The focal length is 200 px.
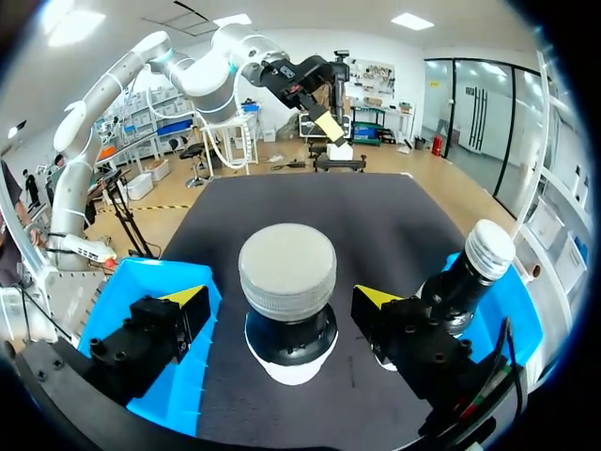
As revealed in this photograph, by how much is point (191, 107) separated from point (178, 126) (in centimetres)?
45.3

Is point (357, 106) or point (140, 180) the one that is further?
point (357, 106)

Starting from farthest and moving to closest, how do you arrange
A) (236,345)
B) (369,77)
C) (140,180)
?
(369,77), (140,180), (236,345)

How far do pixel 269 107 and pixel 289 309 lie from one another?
425.5 centimetres

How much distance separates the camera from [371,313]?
8.8cm

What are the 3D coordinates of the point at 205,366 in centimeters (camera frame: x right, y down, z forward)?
(-10.2, 17.8, 17.5)

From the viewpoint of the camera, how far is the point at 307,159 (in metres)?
2.826

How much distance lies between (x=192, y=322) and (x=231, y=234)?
30.7 cm

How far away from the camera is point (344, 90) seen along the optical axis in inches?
79.56

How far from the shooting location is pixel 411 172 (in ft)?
8.082

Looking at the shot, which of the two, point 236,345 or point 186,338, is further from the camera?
point 236,345

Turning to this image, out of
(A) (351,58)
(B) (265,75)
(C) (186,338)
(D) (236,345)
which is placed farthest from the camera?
(A) (351,58)

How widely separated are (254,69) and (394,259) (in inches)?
16.80

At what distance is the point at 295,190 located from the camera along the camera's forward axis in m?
0.521

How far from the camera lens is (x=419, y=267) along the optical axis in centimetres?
29.7

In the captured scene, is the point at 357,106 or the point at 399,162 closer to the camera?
the point at 399,162

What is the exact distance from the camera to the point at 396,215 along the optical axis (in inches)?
16.55

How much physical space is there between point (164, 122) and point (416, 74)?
19.177ft

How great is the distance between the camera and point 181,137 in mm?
2310

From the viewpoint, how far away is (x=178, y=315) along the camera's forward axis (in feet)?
0.244

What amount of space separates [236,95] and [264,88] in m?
3.907

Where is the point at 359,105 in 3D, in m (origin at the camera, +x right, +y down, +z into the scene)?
(1.407, -2.319, 3.370)

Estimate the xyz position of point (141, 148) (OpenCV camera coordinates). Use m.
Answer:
(-3.406, -1.637, 3.409)
